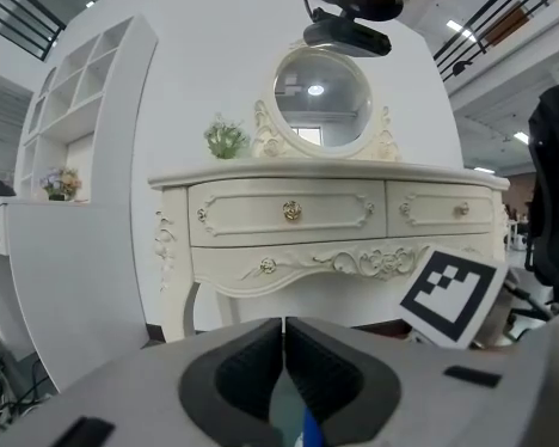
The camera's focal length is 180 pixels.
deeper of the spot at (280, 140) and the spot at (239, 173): the spot at (280, 140)
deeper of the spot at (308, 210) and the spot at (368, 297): the spot at (368, 297)
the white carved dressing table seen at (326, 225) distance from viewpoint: 0.334 metres
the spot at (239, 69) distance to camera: 0.723 metres
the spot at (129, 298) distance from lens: 0.717 metres
